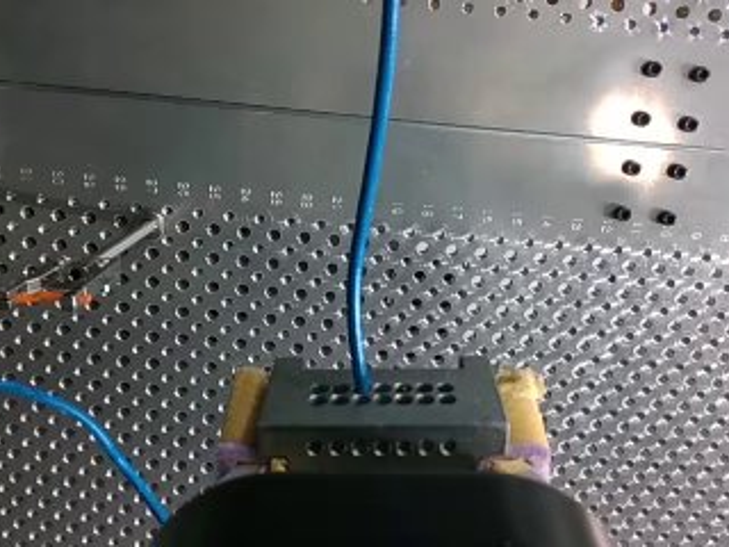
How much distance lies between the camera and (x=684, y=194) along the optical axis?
448 mm

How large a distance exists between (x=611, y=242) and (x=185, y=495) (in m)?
0.357

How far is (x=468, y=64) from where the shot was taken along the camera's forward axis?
427 mm

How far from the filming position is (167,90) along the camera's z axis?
0.432m

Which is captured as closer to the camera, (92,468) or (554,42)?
(554,42)

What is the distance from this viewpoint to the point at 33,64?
429 millimetres

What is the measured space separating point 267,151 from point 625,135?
8.98 inches

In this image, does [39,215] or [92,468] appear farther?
[92,468]

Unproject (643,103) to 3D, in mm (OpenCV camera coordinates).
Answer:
(175, -106, 432)

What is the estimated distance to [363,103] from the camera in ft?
1.420

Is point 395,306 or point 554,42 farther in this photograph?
point 395,306

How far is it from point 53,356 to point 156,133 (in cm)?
17.4

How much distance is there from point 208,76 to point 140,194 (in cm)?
8.9

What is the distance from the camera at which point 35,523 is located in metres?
0.519

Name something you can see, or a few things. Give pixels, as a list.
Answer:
- dark grey connector [381, 413]
- blue cable [370, 206]

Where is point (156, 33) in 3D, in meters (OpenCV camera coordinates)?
(-0.126, -0.145, 0.423)

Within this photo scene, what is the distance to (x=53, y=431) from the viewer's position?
1.632 ft

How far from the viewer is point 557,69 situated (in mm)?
427
